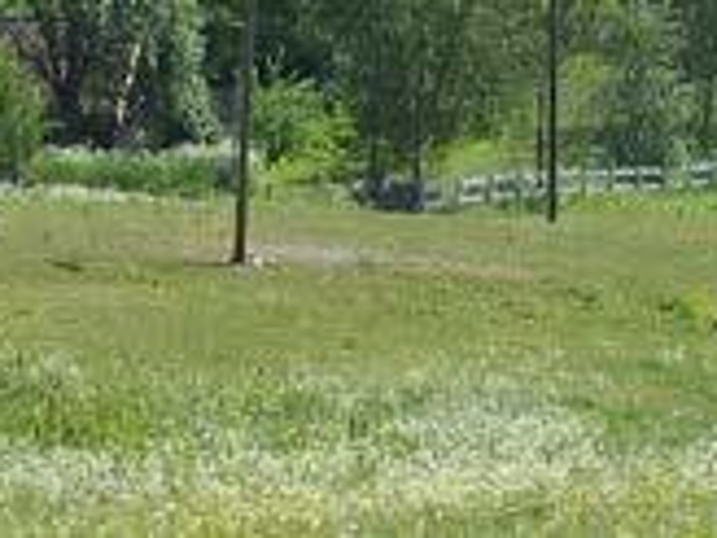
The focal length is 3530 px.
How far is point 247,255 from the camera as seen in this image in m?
57.2

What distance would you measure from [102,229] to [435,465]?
28743mm

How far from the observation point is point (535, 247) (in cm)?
6481

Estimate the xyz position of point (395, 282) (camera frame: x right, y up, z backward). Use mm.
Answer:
(553, -200, -54252)

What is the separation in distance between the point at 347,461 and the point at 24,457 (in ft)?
10.6

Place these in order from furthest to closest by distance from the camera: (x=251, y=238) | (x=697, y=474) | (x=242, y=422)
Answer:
(x=251, y=238)
(x=242, y=422)
(x=697, y=474)

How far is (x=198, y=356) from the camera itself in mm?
44087

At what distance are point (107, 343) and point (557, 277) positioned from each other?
14.4 meters

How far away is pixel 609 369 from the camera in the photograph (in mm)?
45885

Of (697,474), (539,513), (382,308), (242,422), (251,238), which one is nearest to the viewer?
(539,513)

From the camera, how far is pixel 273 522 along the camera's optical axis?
2563 centimetres

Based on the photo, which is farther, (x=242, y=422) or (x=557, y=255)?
(x=557, y=255)

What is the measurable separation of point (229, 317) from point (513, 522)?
2255 cm

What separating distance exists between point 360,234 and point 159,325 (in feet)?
61.2

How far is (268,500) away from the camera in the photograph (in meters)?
29.2

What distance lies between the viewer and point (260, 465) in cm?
3448

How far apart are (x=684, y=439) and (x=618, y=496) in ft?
36.5

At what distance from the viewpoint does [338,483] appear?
32.5 m

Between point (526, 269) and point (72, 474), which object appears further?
point (526, 269)

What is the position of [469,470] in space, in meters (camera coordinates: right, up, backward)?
(1.06, -1.93, -34.26)

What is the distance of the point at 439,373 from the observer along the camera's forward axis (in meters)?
43.6

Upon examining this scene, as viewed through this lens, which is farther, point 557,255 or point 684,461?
point 557,255

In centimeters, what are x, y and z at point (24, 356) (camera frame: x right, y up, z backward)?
(-397, -104, -4205)
